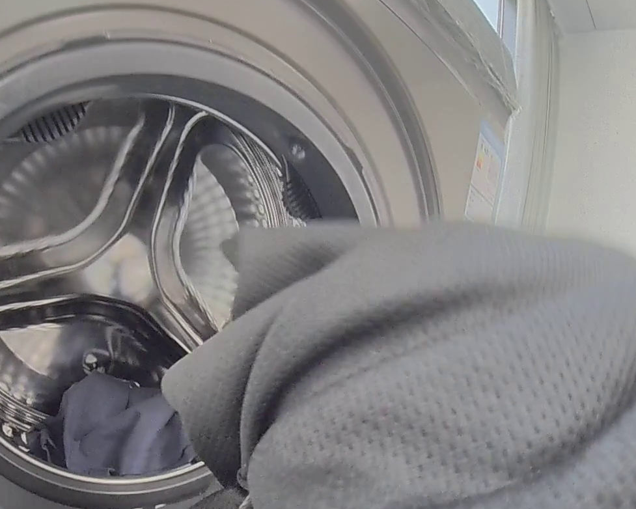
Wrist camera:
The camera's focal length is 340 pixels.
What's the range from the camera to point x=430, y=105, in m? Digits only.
0.258
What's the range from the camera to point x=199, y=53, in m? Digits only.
0.150
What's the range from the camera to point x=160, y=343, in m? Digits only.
0.441
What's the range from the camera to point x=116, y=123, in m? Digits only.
0.385
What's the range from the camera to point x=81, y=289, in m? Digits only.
0.357
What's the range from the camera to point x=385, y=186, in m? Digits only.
0.251
